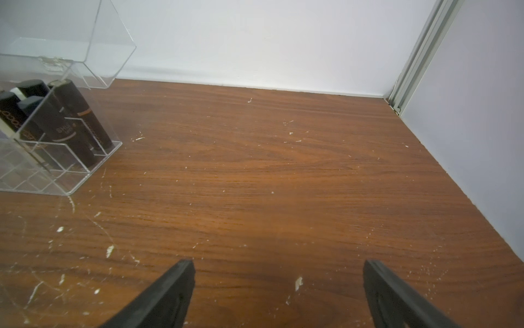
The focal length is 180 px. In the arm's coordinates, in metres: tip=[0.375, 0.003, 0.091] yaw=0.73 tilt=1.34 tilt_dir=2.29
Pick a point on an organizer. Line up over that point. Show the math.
Organizer: at (56, 182)
Where the gripper would land: (265, 312)
Offset right in the image ≈ -0.243 m
Offset up in the image ≈ 0.103 m
Image right, in the arm's axes = (cos(yaw), sin(yaw)) = (cos(0.73), sin(0.73)) = (0.745, 0.667)
Image up, in the arm's axes = (-sin(yaw), cos(yaw)) = (-0.667, 0.745)
Move = offset right × image right + offset up × image up = -0.243 × (0.745, 0.667) + 0.103 × (-0.667, 0.745) = (-0.250, -0.085) m
Target = tip + move = (0.375, 0.003) + (-0.250, -0.085) = (0.125, -0.082) m
Distance to move = √((-0.250)² + (-0.085)²) = 0.264 m
Already lined up (within 0.02 m)? 0.264 ≥ 0.02, so no
